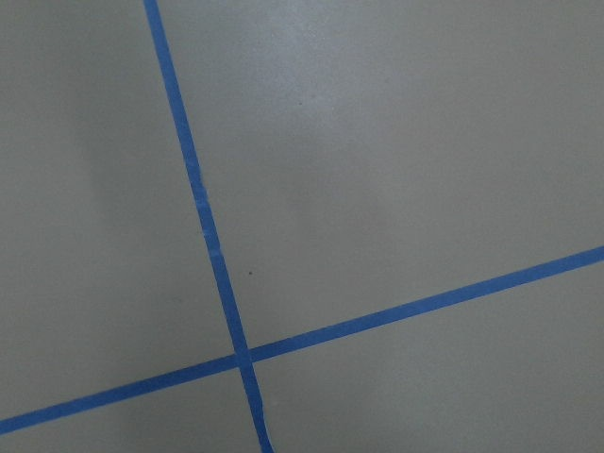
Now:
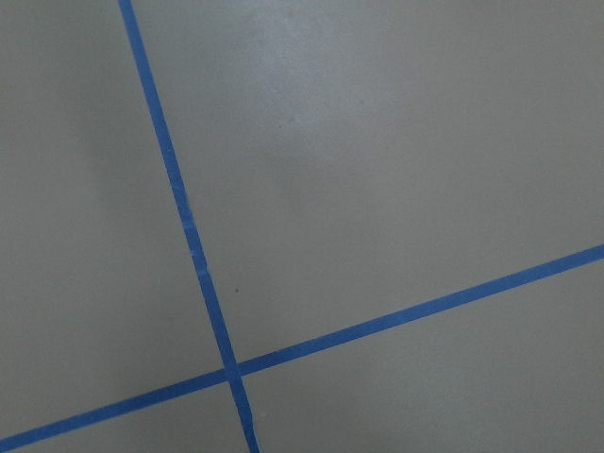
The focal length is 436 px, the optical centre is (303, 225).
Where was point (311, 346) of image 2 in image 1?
[327, 334]
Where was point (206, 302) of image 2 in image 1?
[217, 284]
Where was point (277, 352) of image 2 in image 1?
[291, 339]
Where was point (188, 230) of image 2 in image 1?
[201, 209]
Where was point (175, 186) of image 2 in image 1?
[188, 162]
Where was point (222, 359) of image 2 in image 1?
[233, 344]
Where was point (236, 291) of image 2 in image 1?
[249, 273]
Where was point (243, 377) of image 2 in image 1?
[254, 364]
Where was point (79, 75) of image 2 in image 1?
[91, 43]
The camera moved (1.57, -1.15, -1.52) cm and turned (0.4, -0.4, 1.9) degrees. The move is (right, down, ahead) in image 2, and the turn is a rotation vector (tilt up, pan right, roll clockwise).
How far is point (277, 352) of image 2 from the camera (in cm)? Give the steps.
Same point in image 1: (291, 339)
Lens distortion: small
With the camera's turn undone = (291, 339) rotated by (-0.4, 0.4, -1.9) degrees = (298, 343)
Shift in x = 298 - 277 = 21 px
Pixels from centre = 298 - 303 = -5 px
Depth = (focal length × move right - pixels from centre × move ahead) / shift = (436 × 1.57 - (-5) × (-1.52)) / 21 = (684.52 - 7.6) / 21 = 676.92 / 21 = 32.2 cm
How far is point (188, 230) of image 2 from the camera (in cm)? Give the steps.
Same point in image 1: (201, 209)
Lens distortion: small
With the camera's turn undone = (201, 209) rotated by (-0.4, 0.4, -1.9) degrees = (204, 215)
Shift in x = 204 - 188 = 16 px
Pixels from centre = 204 - 303 = -99 px
Depth = (focal length × move right - pixels from centre × move ahead) / shift = (436 × 1.57 - (-99) × (-1.52)) / 16 = (684.52 - 150.48) / 16 = 534.04 / 16 = 33.4 cm
